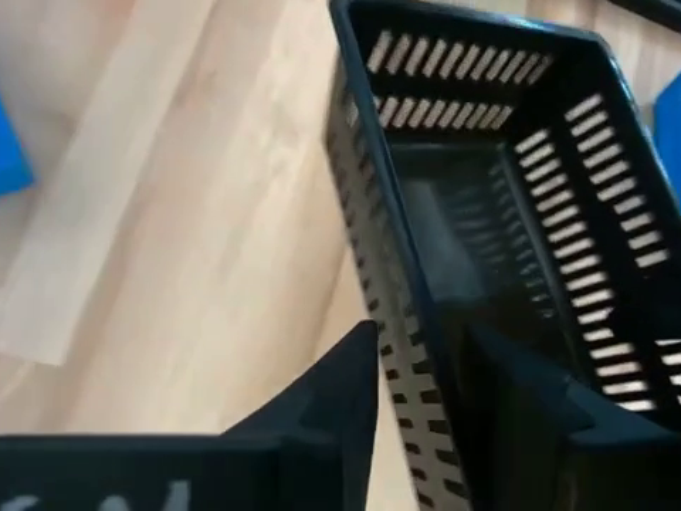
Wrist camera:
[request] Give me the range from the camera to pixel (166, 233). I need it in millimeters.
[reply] 299 mm
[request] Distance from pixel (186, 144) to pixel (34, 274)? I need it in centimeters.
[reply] 11.8 cm
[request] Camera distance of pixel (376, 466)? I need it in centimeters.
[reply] 28.9 cm
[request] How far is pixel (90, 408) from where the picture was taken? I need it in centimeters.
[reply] 27.2 cm
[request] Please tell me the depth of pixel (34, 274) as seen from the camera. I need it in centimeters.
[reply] 28.2 cm
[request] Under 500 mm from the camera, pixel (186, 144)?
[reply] yes
